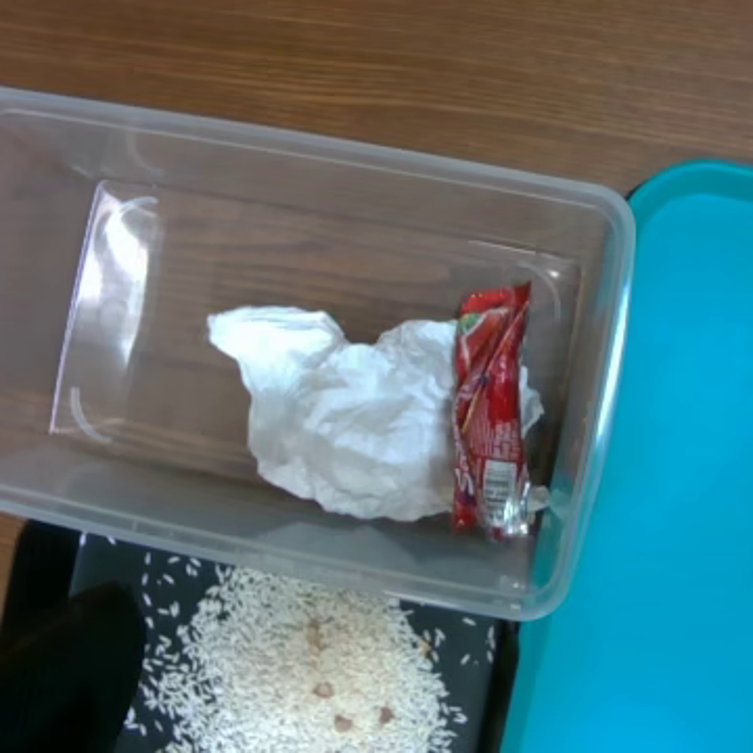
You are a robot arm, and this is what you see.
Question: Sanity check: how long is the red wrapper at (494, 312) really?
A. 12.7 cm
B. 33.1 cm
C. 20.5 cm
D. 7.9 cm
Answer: A

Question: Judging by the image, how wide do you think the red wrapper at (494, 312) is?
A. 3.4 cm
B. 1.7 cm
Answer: A

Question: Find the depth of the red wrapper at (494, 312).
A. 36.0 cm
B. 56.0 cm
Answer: A

